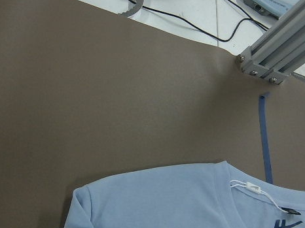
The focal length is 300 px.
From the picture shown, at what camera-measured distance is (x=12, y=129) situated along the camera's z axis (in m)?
0.276

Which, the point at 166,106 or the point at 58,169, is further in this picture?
the point at 166,106

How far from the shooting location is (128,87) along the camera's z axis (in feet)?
1.146

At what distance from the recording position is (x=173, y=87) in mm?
377

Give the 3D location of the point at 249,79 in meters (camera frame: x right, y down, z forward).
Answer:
(0.135, -0.049, 0.434)

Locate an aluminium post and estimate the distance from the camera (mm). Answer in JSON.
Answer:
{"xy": [289, 39], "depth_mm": 375}

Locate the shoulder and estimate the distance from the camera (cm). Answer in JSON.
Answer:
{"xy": [119, 215], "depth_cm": 28.0}

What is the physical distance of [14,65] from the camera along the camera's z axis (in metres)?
0.305

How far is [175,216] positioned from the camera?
302 mm

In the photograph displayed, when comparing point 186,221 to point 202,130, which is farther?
point 202,130

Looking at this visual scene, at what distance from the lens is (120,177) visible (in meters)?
0.297

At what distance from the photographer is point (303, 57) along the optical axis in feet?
1.300

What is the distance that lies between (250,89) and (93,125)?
0.765 ft

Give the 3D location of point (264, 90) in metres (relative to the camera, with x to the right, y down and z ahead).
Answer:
(0.156, -0.033, 0.437)

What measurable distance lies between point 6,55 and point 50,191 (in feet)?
0.488

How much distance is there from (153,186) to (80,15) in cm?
22.2

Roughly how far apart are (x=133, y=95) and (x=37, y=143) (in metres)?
0.120

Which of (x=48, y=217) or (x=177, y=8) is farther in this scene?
(x=177, y=8)

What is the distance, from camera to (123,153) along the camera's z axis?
31.0 cm
